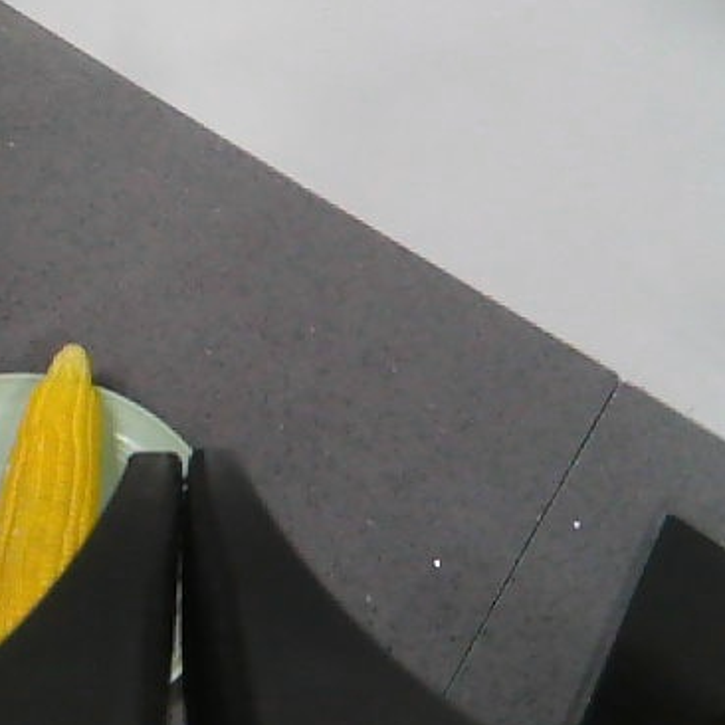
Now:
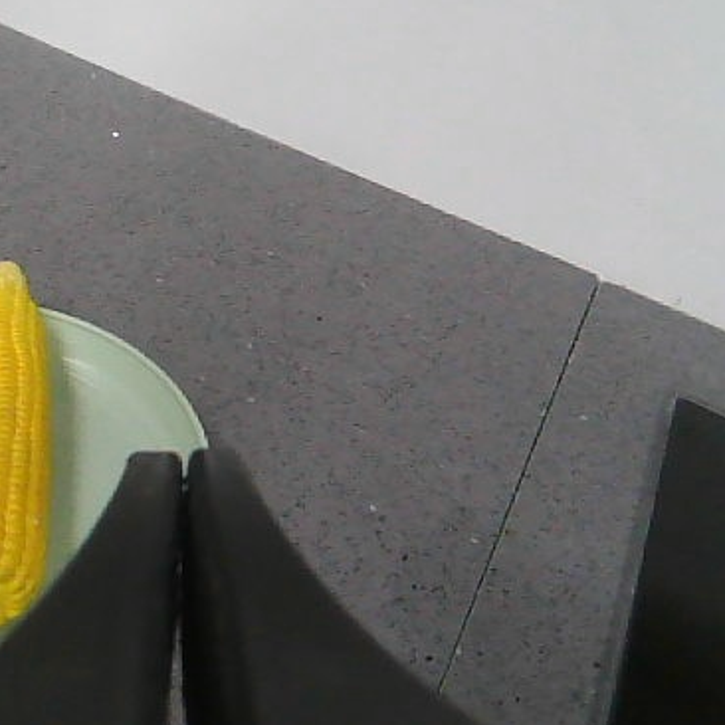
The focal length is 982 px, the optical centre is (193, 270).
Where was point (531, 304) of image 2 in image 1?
[549, 401]
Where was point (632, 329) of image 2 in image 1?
[641, 436]
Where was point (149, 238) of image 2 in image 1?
[204, 306]
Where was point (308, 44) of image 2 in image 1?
[373, 125]
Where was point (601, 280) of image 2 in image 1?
[620, 380]
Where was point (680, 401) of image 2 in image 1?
[670, 516]
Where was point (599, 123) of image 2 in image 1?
[636, 242]
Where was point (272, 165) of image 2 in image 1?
[327, 232]
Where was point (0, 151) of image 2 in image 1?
[80, 203]
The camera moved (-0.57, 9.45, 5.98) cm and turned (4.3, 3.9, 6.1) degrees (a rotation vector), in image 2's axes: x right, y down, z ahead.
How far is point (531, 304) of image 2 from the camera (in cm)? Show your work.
In image 1: (549, 401)
Lens distortion: small
Without the rotation = (549, 401) rotated by (-4.3, -3.9, -6.1) degrees = (494, 438)
Shift in y = 438 − 304 = 134 px
Pixels from centre = 438 − 270 = 168 px
Depth = (focal length × move down − pixels from centre × move ahead) / shift = (982 × 9.45 − 168 × 5.98) / 134 = (9279.9 − 1004.64) / 134 = 8275.26 / 134 = 61.8 cm
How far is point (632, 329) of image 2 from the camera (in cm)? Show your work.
In image 1: (641, 436)
Lens distortion: small
Without the rotation = (641, 436) rotated by (-4.3, -3.9, -6.1) degrees = (587, 462)
Shift in y = 462 − 329 = 133 px
Pixels from centre = 462 − 270 = 192 px
Depth = (focal length × move down − pixels from centre × move ahead) / shift = (982 × 9.45 − 192 × 5.98) / 133 = (9279.9 − 1148.16) / 133 = 8131.74 / 133 = 61.1 cm
